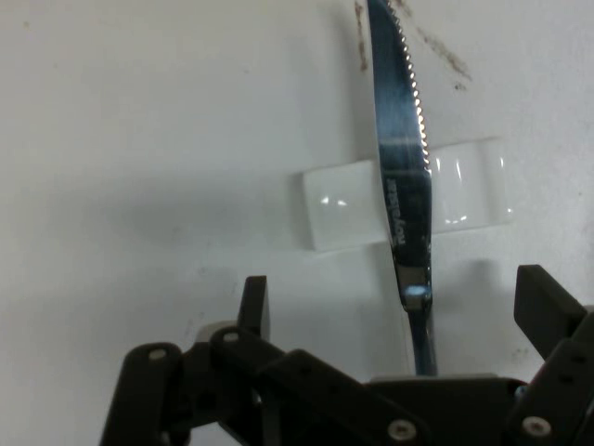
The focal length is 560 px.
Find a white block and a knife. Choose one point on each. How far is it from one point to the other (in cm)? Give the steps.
White block: at (340, 200), depth ≈ 21.2 cm
Knife: at (405, 176), depth ≈ 20.3 cm
Offset in the image plane ≈ 2.4 cm
Depth offset = 21.2 − 20.3 = 0.9 cm
Distance = √(offset in the image plane² + depth offset²) = √(2.4² + 0.9²) = 2.6 cm
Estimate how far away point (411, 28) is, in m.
0.222
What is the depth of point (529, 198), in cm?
21.4
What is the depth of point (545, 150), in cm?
21.4
